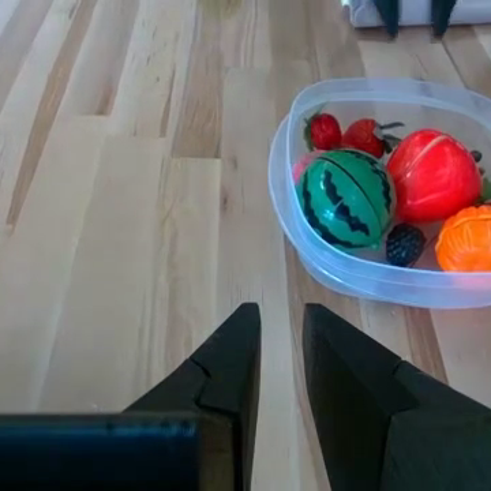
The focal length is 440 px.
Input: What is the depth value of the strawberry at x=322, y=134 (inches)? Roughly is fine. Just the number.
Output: 12
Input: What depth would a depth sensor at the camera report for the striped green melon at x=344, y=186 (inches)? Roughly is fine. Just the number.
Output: 9
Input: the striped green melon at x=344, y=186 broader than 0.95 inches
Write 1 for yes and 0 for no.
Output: 1
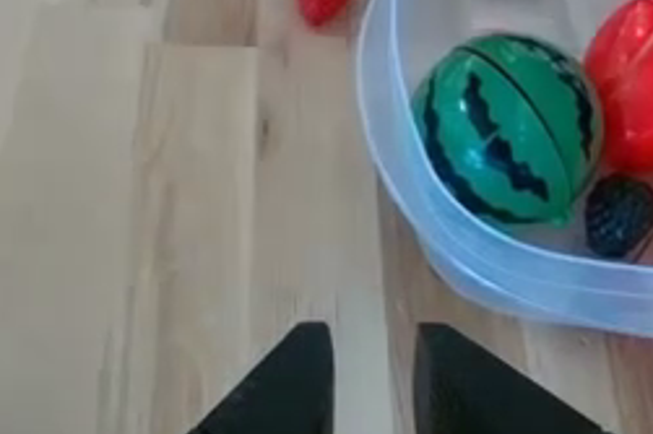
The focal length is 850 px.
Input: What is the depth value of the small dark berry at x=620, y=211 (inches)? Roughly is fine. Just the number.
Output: 10
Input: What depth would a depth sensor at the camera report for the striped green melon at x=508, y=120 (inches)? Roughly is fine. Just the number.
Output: 9
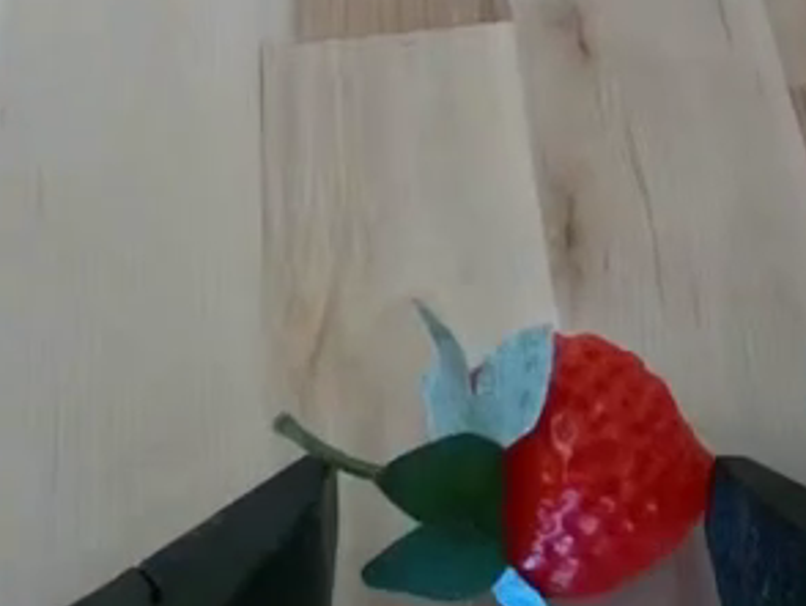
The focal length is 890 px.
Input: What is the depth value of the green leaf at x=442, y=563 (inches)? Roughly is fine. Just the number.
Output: 4
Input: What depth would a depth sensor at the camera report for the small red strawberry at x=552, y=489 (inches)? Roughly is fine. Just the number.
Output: 4
